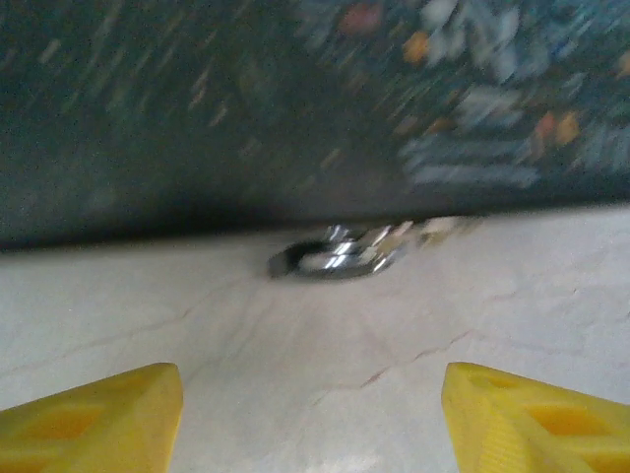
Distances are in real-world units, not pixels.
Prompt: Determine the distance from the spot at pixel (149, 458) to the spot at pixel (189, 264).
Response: 65 mm.

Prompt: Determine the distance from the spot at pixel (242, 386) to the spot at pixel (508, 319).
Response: 114 mm.

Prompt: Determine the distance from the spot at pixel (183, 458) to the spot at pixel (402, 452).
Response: 80 mm.

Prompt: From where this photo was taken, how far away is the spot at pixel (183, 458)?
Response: 124 mm.

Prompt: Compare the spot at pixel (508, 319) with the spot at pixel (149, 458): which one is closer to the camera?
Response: The spot at pixel (149, 458).

